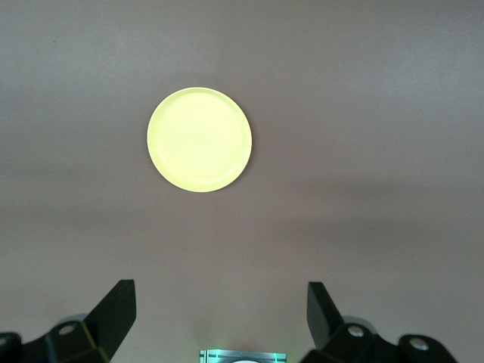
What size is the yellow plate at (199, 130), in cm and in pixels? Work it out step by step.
True span ≈ 18.6 cm
Edge pixels: (147, 139), (251, 139)
Span in the image = 251 − 147 = 104 px
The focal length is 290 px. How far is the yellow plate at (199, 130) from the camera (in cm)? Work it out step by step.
Distance from the camera = focal length × true span / span in the image = 290 × 18.6 / 104 = 51.9 cm
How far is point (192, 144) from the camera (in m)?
0.53
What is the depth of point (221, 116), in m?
0.52
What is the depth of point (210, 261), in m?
0.59
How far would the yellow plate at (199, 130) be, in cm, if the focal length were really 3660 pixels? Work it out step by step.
Distance from the camera = focal length × true span / span in the image = 3660 × 18.6 / 104 = 654.6 cm
